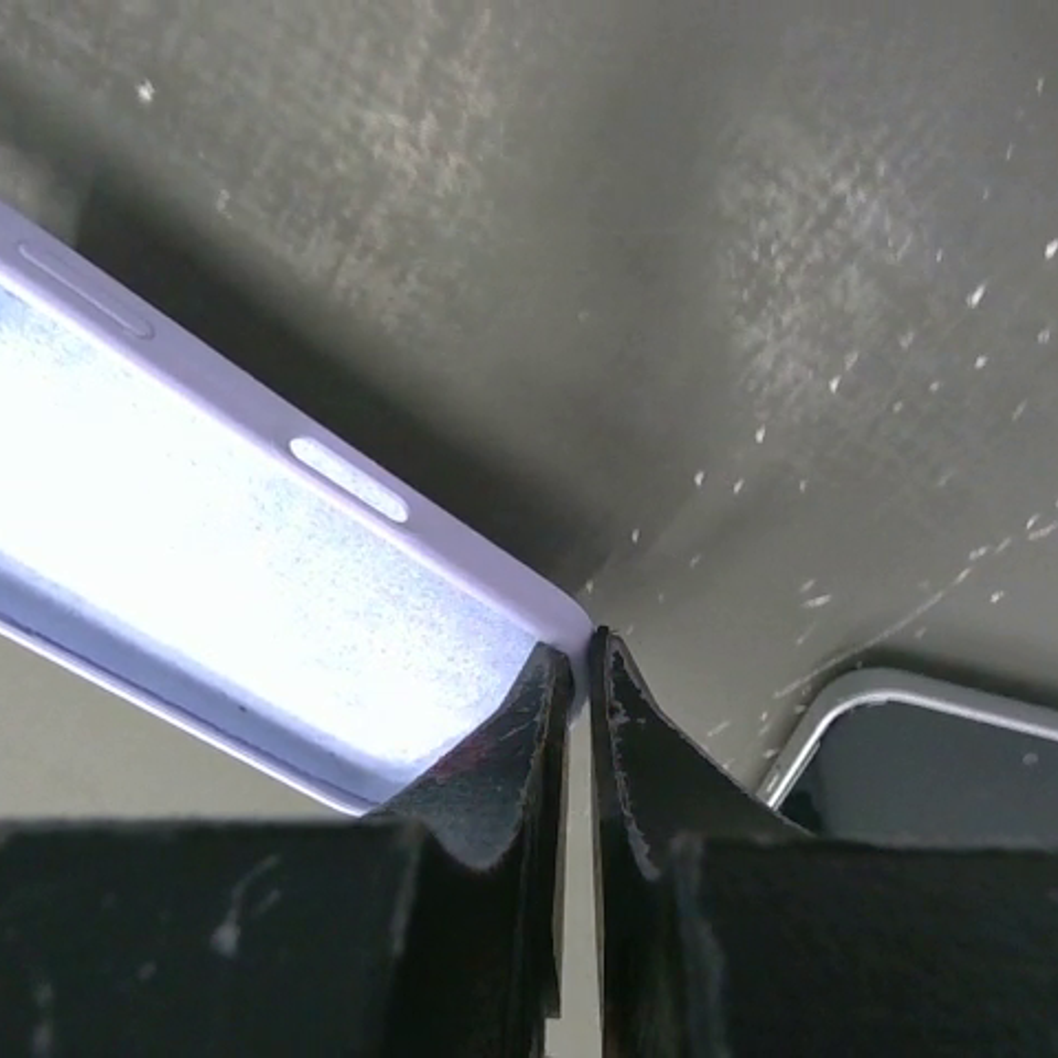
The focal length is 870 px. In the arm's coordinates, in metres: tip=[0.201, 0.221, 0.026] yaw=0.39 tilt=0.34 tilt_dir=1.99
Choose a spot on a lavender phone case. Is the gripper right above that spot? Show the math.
Lavender phone case: at (117, 501)
Where the gripper would land: (586, 600)
Offset right in the picture ~ -0.078 m
Offset up in the picture ~ 0.023 m
Picture right, in the arm's axes = (cos(yaw), sin(yaw)) = (cos(0.39), sin(0.39)) = (0.925, 0.380)
Picture up, in the arm's axes = (-sin(yaw), cos(yaw)) = (-0.380, 0.925)
Move = offset right * picture right + offset up * picture up = -0.078 * (0.925, 0.380) + 0.023 * (-0.380, 0.925) = (-0.081, -0.008) m
New position = tip + move = (0.201, 0.221) + (-0.081, -0.008) = (0.120, 0.213) m
Length of the move = sqrt((-0.081)**2 + (-0.008)**2) = 0.081 m
Lined up (within 0.02 m)? 0.081 >= 0.02, so no
